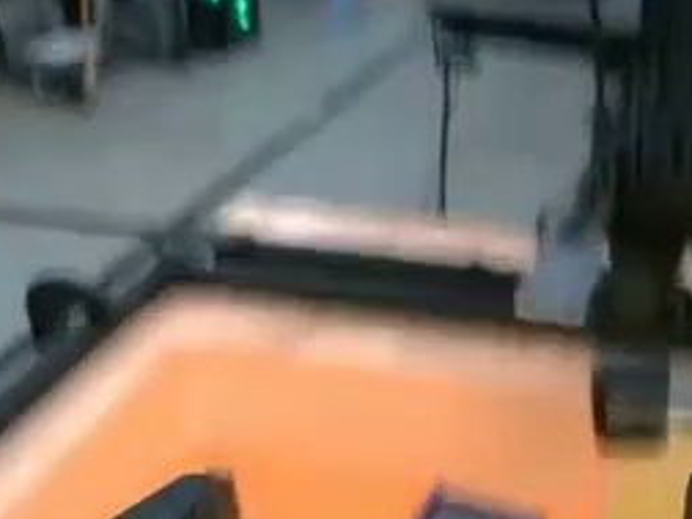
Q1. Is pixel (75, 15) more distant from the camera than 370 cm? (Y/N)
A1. Y.

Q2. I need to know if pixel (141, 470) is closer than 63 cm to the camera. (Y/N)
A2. Y.

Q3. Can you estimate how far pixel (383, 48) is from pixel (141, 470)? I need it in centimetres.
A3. Approx. 482 cm.

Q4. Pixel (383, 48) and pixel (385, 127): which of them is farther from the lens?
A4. Pixel (383, 48).

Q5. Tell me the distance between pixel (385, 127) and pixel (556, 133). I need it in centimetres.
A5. Approx. 72 cm.

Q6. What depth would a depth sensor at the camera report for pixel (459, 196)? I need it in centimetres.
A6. Approx. 311 cm.

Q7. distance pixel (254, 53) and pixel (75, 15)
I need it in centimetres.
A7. Approx. 97 cm.

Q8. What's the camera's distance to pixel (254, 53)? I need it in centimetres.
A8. Approx. 515 cm.

